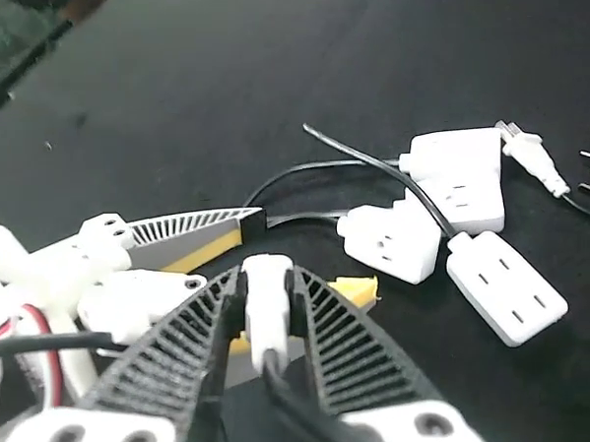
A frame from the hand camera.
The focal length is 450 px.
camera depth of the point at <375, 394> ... 9 cm
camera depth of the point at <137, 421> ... 7 cm
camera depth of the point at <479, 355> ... 21 cm
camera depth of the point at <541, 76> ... 26 cm
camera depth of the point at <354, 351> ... 9 cm
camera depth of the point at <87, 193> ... 36 cm
